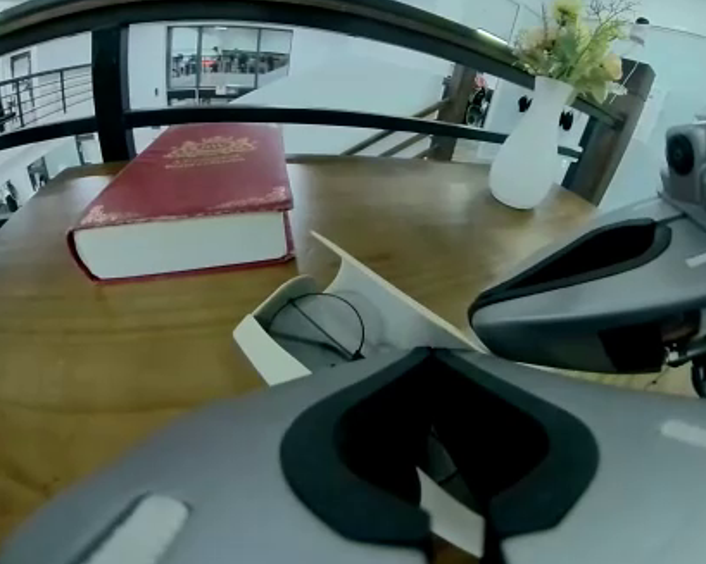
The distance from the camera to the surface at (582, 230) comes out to 8.4 centimetres.
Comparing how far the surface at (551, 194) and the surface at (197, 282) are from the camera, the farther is the surface at (551, 194).
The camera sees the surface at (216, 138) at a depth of 28.3 centimetres.
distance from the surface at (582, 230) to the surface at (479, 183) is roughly 35.2 centimetres
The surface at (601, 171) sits 68.4 centimetres from the camera.
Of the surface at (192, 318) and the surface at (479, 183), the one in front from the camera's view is the surface at (192, 318).
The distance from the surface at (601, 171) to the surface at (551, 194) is 72.4 centimetres.
